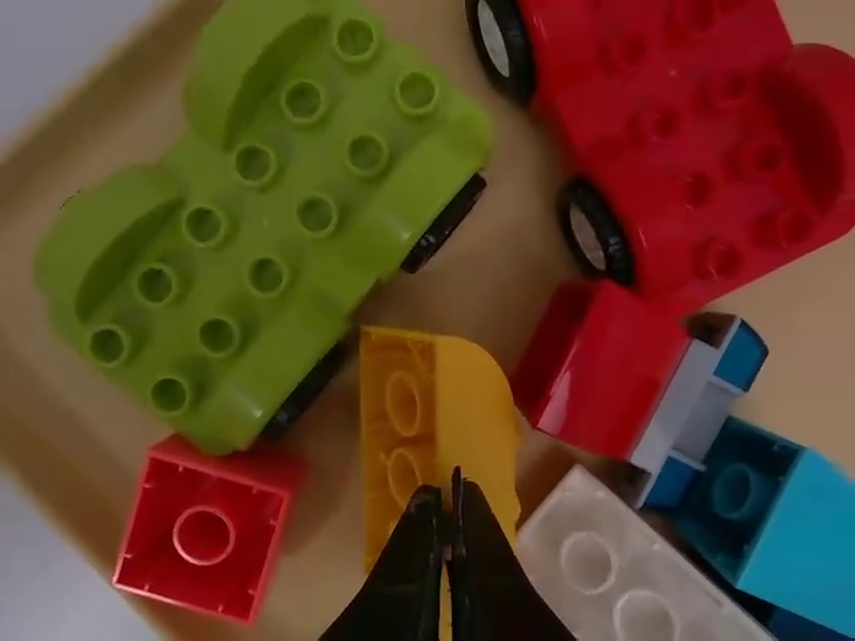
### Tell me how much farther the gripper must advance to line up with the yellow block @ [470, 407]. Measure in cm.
1

